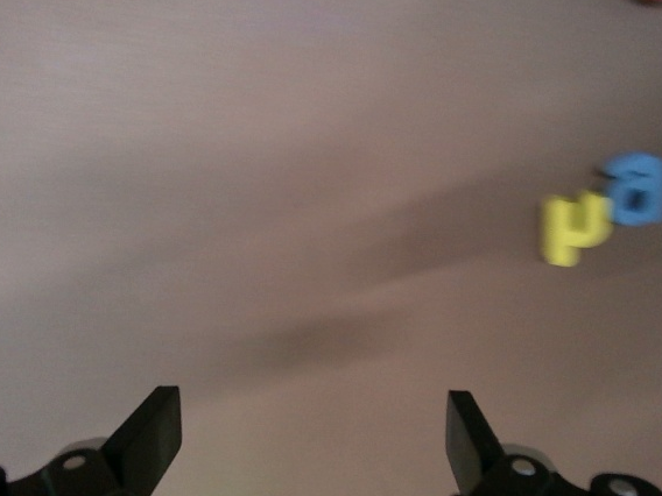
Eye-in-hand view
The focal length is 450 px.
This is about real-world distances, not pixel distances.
### Kindly provide the distance between the spot at pixel x=393, y=367 and the spot at pixel x=28, y=249.
Roughly 20.5 cm

### Kindly provide the distance between the spot at pixel x=196, y=289 and the spot at pixel x=93, y=389.
Roughly 10.3 cm

### Kindly provide the distance between the spot at pixel x=169, y=327 and the spot at pixel x=529, y=433.
Roughly 22.4 cm

### How far off is the spot at pixel x=497, y=100 from whoever took this picture?
Roughly 19.2 cm

### Need depth of the spot at pixel x=529, y=433 from the camera.
Roughly 27.3 cm

### Find out if the spot at pixel x=393, y=367 is farther than 50 cm from the camera
Answer yes or no.
No

### the depth at the spot at pixel x=169, y=327?
Roughly 25.4 cm

